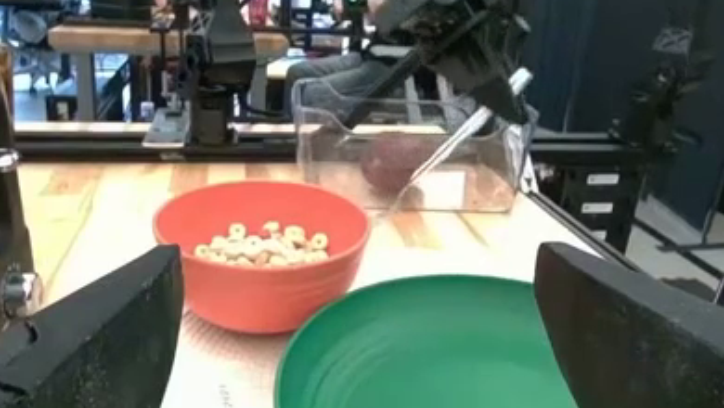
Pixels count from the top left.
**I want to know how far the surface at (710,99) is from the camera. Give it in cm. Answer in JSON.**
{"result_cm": 311}

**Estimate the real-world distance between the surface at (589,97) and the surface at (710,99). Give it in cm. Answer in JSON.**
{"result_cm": 57}

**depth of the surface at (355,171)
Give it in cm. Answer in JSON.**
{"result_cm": 66}

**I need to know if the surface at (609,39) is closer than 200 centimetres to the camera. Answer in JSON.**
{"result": false}

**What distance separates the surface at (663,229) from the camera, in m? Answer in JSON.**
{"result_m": 3.32}

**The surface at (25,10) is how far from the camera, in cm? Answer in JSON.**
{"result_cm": 293}

